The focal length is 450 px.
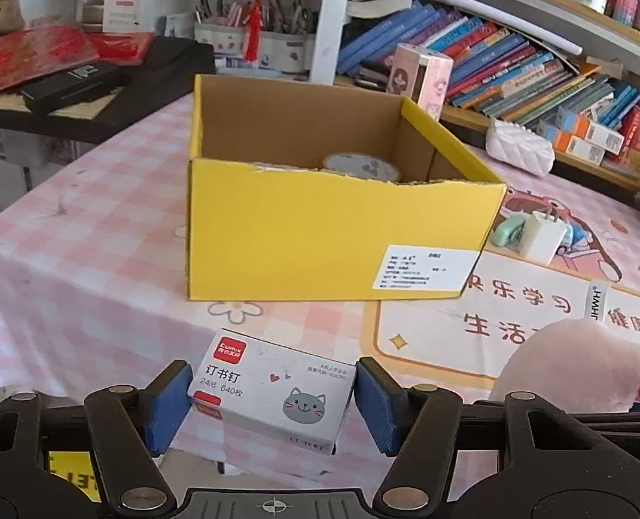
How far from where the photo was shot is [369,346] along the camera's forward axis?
324 millimetres

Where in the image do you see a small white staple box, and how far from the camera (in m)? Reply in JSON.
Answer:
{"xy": [272, 395], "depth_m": 0.128}

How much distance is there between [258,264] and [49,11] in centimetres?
111.7

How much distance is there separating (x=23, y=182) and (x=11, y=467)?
131.9 cm

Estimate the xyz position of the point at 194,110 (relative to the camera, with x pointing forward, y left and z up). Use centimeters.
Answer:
(32.5, 9.6, 11.7)

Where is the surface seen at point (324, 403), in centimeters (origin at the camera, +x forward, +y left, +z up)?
(12.8, -0.2, -4.3)

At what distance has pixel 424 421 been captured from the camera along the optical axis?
0.286ft

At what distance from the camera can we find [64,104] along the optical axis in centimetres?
56.1

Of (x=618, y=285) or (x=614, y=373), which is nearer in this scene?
(x=614, y=373)

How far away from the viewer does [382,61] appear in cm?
79.5

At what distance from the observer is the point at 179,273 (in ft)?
1.13

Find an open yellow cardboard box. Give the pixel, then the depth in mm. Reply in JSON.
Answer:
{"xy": [335, 231], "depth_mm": 310}

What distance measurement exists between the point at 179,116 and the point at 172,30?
411 millimetres

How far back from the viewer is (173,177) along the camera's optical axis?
1.535 feet

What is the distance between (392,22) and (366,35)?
0.06m

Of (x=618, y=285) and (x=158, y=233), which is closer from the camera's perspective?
(x=158, y=233)

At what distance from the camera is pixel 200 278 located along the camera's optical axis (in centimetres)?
31.1

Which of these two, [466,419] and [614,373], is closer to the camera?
[466,419]

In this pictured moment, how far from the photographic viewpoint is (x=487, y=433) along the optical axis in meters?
0.09

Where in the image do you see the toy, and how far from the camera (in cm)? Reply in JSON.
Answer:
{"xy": [574, 368], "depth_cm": 16.5}
